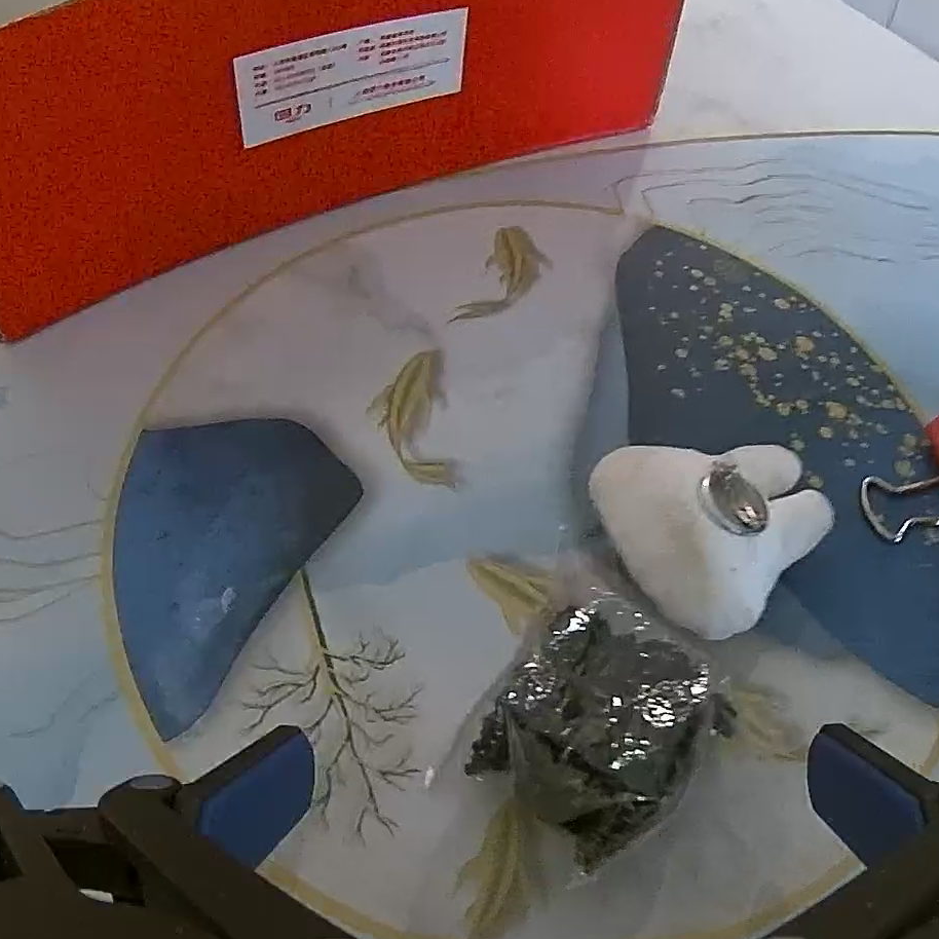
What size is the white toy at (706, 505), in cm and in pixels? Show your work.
Actual span ≈ 4.3 cm
Opposite edges: (664, 447), (769, 593)
Span in pixels = √((769 − 664)² + (593 − 447)²) = 180 px
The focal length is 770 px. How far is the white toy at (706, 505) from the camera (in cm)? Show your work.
Depth = focal length × actual span / span in pixels = 770 × 4.3 / 180 = 18.4 cm
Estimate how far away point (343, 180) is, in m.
0.249
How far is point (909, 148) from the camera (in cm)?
34.8
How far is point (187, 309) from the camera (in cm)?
22.7
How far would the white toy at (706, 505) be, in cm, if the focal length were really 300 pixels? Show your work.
Depth = focal length × actual span / span in pixels = 300 × 4.3 / 180 = 7.2 cm
